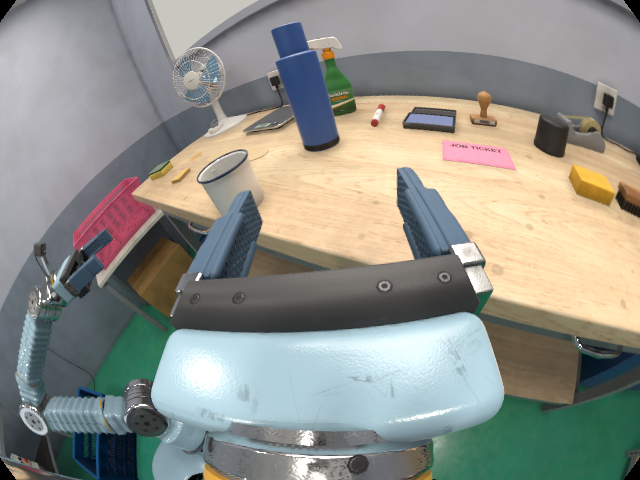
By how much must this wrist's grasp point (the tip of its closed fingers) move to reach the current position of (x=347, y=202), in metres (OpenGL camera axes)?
(0.033, 0.020, -0.153)

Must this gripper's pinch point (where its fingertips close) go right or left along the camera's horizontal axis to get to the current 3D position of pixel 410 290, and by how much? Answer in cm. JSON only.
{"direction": "right", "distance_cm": 2.1}

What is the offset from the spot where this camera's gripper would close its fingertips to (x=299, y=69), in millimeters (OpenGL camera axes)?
(-37, 254, -164)

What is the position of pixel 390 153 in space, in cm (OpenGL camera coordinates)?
(12.0, 14.7, -36.7)

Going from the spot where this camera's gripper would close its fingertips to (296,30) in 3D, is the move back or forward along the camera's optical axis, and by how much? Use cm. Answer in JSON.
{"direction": "forward", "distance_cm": 12.3}

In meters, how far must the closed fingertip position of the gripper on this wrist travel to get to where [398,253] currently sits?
0.116

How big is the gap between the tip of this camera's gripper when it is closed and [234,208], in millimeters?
58

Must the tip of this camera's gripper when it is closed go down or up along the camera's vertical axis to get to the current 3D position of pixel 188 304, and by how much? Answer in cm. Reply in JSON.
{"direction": "down", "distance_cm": 5.1}

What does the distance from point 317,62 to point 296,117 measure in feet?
0.370

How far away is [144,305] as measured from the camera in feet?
5.122

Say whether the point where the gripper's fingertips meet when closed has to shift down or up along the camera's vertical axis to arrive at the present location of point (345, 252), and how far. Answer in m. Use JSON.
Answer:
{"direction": "down", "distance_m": 0.042}

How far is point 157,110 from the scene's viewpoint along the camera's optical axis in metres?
1.337

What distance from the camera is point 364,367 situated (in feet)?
0.147

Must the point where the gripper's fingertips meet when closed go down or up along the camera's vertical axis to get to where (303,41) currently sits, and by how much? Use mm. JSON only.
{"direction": "up", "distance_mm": 305}

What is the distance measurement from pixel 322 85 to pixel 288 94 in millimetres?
63

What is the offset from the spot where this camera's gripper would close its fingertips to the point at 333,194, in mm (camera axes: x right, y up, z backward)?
(16, 35, -173)

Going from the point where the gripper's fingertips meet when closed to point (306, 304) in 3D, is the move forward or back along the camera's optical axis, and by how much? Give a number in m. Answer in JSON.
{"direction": "back", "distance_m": 0.089}

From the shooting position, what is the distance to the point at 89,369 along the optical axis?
1.076 m

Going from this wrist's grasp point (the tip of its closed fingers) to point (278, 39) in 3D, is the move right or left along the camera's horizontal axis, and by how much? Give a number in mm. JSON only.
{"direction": "left", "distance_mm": 72}

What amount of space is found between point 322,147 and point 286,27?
0.239 meters
